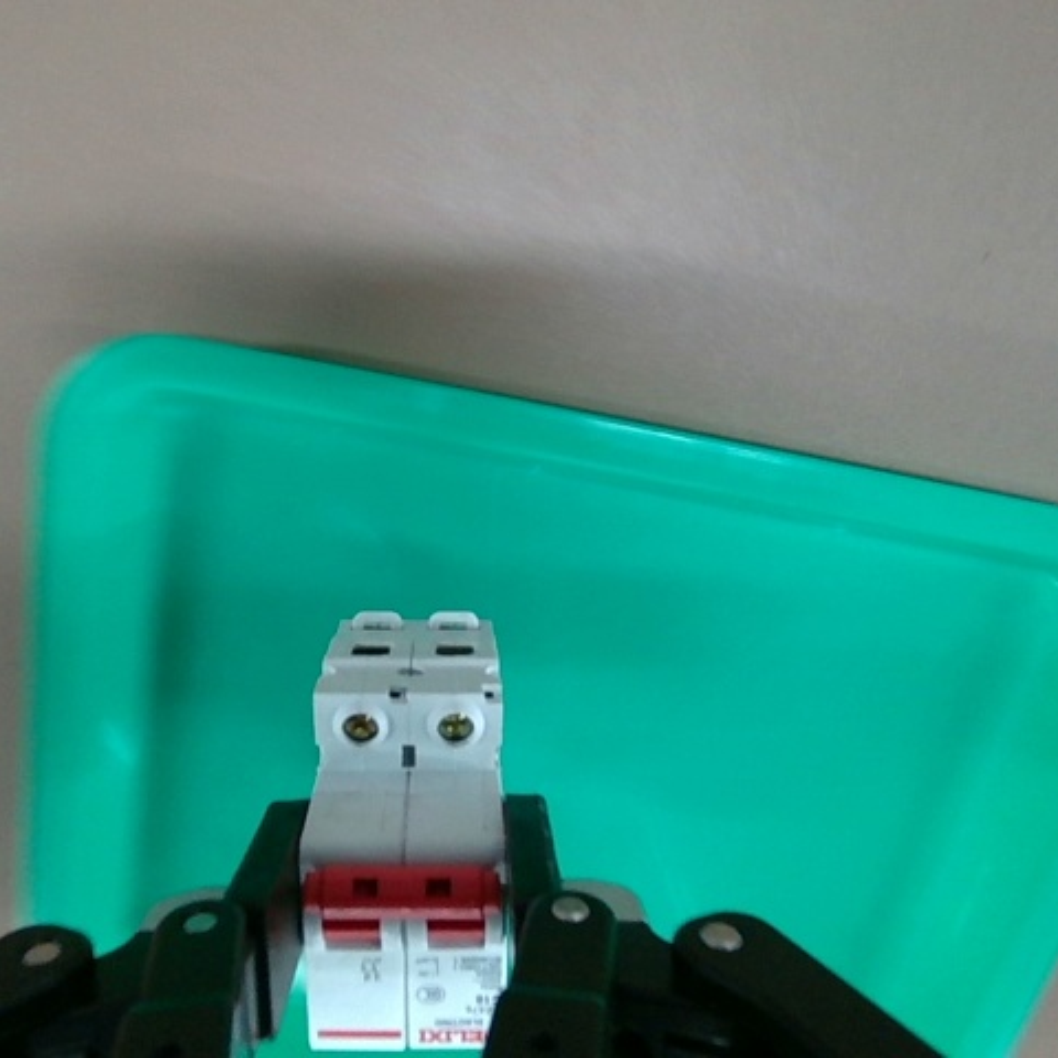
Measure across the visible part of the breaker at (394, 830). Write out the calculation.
Actual span ≈ 3.4 cm
Endpoints: (304, 833), (502, 827)
Span in pixels = sqrt((502 - 304)^2 + (833 - 827)^2) = 198 px
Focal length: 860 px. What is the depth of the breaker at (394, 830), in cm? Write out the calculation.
Distance = focal length * actual span / span in pixels = 860 * 3.4 / 198 = 14.8 cm
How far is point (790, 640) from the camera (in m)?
0.270
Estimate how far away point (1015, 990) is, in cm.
27.2
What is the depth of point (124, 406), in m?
0.236
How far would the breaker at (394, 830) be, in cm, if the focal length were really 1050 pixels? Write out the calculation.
Distance = focal length * actual span / span in pixels = 1050 * 3.4 / 198 = 18.0 cm
